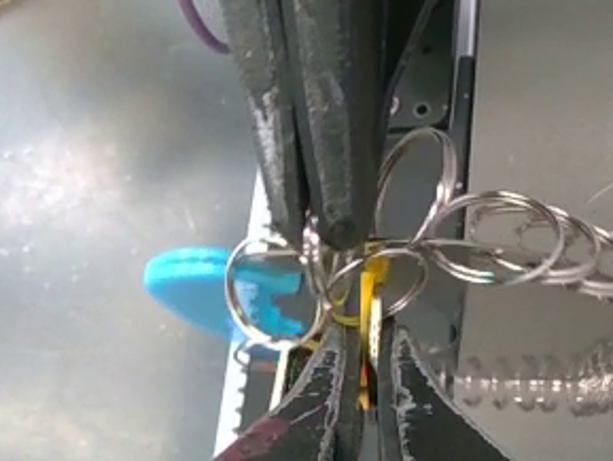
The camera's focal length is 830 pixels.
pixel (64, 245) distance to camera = 55.3 centimetres.
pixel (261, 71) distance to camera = 11.9 centimetres.
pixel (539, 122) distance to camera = 45.4 centimetres.
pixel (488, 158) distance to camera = 45.9 centimetres.
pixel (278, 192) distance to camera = 12.5 centimetres.
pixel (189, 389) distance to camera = 48.1 centimetres.
